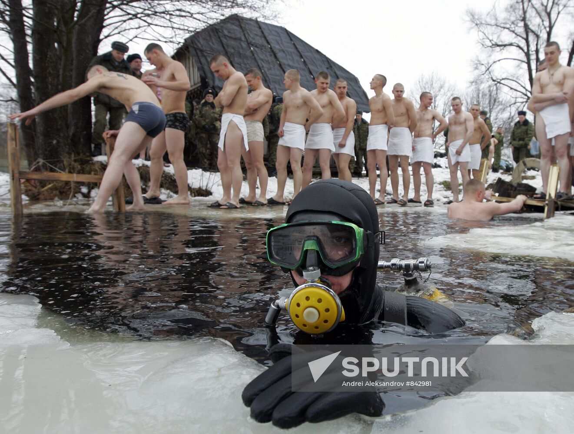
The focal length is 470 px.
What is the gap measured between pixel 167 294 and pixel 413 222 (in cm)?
437

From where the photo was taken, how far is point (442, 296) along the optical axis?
2.34 metres

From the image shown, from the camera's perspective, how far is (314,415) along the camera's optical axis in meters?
1.11

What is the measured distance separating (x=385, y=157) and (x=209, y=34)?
5703 mm

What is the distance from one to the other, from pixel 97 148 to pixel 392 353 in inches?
421

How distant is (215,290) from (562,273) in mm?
2194

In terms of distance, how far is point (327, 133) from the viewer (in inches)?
349

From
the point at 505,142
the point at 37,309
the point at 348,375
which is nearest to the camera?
the point at 348,375

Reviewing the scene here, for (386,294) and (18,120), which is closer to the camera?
(386,294)

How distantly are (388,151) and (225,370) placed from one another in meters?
9.35

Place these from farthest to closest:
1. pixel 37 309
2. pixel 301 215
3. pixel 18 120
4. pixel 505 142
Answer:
pixel 505 142
pixel 18 120
pixel 37 309
pixel 301 215

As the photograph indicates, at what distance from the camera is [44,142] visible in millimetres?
9680

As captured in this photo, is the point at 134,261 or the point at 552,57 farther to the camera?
the point at 552,57

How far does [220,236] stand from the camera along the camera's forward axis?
174 inches

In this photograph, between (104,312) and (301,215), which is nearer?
(301,215)

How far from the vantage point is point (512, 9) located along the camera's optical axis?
24062mm

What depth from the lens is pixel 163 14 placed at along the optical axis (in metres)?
10.5

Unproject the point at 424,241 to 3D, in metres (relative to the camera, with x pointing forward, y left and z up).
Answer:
(4.38, -1.27, -0.23)

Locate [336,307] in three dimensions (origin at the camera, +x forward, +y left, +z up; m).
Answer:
(1.45, -0.15, -0.28)

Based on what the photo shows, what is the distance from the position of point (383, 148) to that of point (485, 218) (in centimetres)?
352

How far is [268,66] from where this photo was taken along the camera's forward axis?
15.0 m

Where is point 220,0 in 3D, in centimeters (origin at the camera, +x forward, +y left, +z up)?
(1059, 150, 485)

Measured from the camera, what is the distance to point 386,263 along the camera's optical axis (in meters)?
2.05
